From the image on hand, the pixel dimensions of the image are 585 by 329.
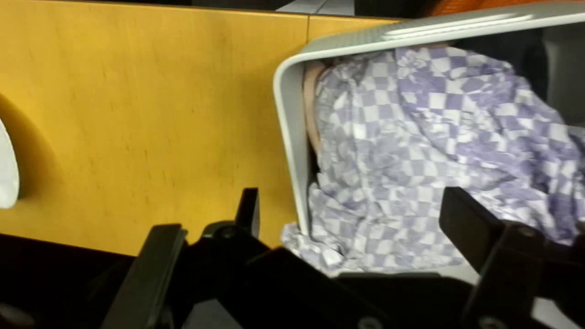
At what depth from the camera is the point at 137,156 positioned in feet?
1.803

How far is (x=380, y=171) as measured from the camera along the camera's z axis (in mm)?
335

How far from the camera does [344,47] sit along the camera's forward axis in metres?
0.264

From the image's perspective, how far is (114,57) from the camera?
0.470 metres

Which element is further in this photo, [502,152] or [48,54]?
[48,54]

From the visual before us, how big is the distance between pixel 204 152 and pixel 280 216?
0.530 feet

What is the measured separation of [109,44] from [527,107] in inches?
20.02

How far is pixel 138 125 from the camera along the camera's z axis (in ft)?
1.704

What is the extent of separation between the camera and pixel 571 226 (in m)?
0.319

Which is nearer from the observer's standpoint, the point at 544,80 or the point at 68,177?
the point at 544,80

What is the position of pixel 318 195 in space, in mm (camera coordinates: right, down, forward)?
(28, 32, 350)

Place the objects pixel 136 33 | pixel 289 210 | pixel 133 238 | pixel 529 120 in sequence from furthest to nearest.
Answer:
pixel 133 238 > pixel 289 210 > pixel 136 33 > pixel 529 120

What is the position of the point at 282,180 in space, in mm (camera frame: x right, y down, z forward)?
(-15, 24, 522)

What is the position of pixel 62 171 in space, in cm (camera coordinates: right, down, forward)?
(-40.6, 1.2, 59.5)

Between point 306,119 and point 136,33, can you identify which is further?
point 136,33

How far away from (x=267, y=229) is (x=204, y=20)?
0.339m

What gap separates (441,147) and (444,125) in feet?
0.072

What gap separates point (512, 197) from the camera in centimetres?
33.1

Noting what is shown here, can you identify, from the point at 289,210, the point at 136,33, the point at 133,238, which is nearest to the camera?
the point at 136,33

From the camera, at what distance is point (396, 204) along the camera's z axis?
33.7 centimetres

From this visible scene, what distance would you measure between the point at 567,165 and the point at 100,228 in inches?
28.39

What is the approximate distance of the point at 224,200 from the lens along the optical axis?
0.564 m

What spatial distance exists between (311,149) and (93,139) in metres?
0.382
